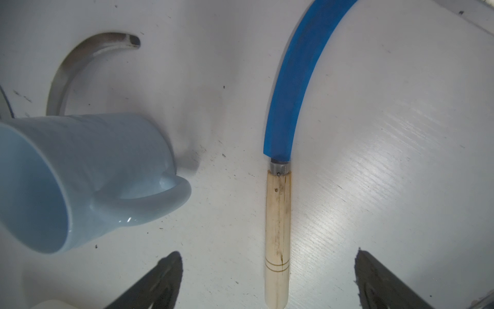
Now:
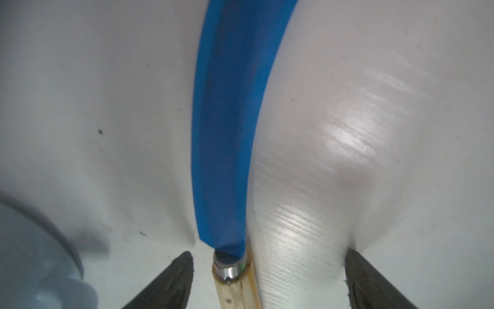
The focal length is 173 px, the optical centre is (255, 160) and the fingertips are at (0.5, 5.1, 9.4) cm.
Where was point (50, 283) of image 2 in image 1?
[168, 175]
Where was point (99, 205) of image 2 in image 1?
[204, 133]
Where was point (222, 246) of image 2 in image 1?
[276, 156]
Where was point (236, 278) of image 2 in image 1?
[283, 175]
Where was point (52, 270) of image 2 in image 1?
[167, 169]
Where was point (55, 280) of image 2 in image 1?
[170, 174]
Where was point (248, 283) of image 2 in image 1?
[287, 184]
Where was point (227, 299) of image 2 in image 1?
[275, 188]
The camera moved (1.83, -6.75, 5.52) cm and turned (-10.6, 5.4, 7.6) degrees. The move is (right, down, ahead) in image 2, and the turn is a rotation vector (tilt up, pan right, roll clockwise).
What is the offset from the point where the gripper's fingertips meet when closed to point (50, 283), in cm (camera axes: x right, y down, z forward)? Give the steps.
Match in image 1: (168, 175)
Lens distortion: small
Without the rotation = (168, 175) rotated by (10.6, -5.4, -7.6) degrees = (148, 156)
Disparity in y = 156 − 283 = -127 px
Pixels from centre = 156 − 160 = -4 px
Depth = (focal length × move down − pixels from centre × move ahead) / disparity = (173 × (-6.75) − (-4) × 5.52) / (-127) = (-1167.75 − (-22.08)) / (-127) = -1145.67 / (-127) = 9.0 cm
Right of the camera ≈ -10.7 cm
Down from the camera ≈ 6.0 cm
Offset = (right, down, depth) − fingertips = (-10.7, 6.0, 9.0) − (0.5, 5.1, 9.4) = (-11.2, 0.9, -0.4) cm
Would the fingertips close on that exact spot? no
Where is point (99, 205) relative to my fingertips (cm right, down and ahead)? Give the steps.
Match in image 1: (204, 133)
Lens distortion: small
Without the rotation = (204, 133) rotated by (10.6, -5.4, -7.6) degrees = (177, 106)
Disparity in y = 106 − 205 = -99 px
Pixels from centre = 106 − 160 = -54 px
Depth = (focal length × move down − pixels from centre × move ahead) / disparity = (173 × (-6.75) − (-54) × 5.52) / (-99) = (-1167.75 − (-298.08)) / (-99) = -869.67 / (-99) = 8.8 cm
Right of the camera = (x − centre x) × depth / focal length = (99 − 255) × 8.8 / 173 = -7.9 cm
Down from the camera = (y − centre y) × depth / focal length = (205 − 160) × 8.8 / 173 = 2.3 cm
Offset = (right, down, depth) − fingertips = (-7.9, 2.3, 8.8) − (0.5, 5.1, 9.4) = (-8.4, -2.8, -0.6) cm
Would the fingertips close on that exact spot? no
